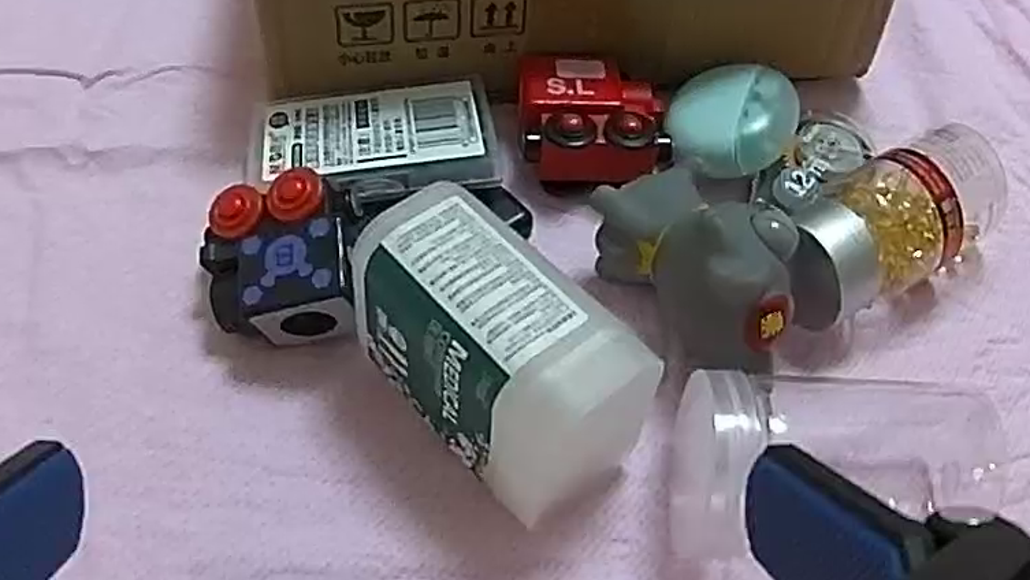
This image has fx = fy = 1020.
Need to know the nearer one: the white bottle seen at (531, 380) or the grey toy seen at (713, 263).
The white bottle.
In the real world, how wide is the white bottle seen at (531, 380)?
Approximately 5.4 centimeters.
How long is it, the white bottle seen at (531, 380)?
Approximately 9.4 centimeters.
